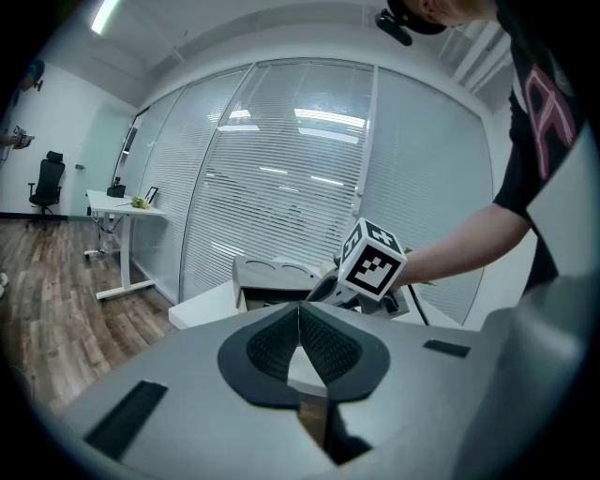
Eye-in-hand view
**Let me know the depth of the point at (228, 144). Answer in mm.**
About 822mm.

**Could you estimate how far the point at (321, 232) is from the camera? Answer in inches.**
About 28.8in.

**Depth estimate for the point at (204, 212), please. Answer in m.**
About 0.863m.

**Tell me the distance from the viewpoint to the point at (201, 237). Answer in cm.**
About 87.4cm.

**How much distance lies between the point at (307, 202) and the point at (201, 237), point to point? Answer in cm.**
About 76.1cm.

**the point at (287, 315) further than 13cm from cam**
No.

